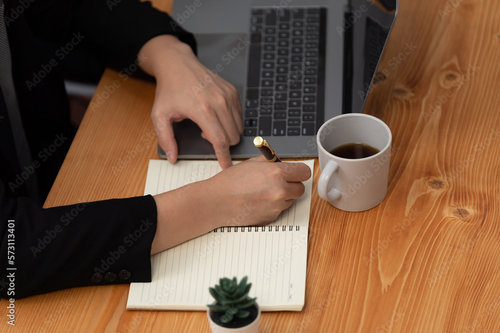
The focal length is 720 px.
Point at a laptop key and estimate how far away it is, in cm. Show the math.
Pixel: (254, 65)
Edge pixels: (253, 86), (255, 44)
Size in the image = √((255 − 253)² + (86 − 44)²) = 42 px
Physical size ≈ 6.0 cm
Depth = focal length × physical size ÷ size in the image = 720 × 6.0 ÷ 42 = 102.9 cm
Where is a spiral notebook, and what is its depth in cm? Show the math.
Pixel: (227, 252)
Edge pixels: (153, 255), (306, 254)
Size in the image = √((306 − 153)² + (255 − 254)²) = 153 px
Physical size ≈ 17.4 cm
Depth = focal length × physical size ÷ size in the image = 720 × 17.4 ÷ 153 = 81.9 cm
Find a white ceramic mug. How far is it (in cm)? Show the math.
Pixel: (353, 172)
Edge pixels: (351, 211), (355, 113)
Size in the image = √((355 − 351)² + (211 − 113)²) = 98 px
Physical size ≈ 11.3 cm
Depth = focal length × physical size ÷ size in the image = 720 × 11.3 ÷ 98 = 83.0 cm
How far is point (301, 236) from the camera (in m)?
0.830
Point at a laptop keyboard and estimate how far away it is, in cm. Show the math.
Pixel: (286, 72)
Edge pixels: (280, 135), (292, 8)
Size in the image = √((292 − 280)² + (135 − 8)²) = 128 px
Physical size ≈ 17.8 cm
Depth = focal length × physical size ÷ size in the image = 720 × 17.8 ÷ 128 = 100.1 cm
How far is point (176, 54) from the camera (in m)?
0.996
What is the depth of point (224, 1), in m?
1.114
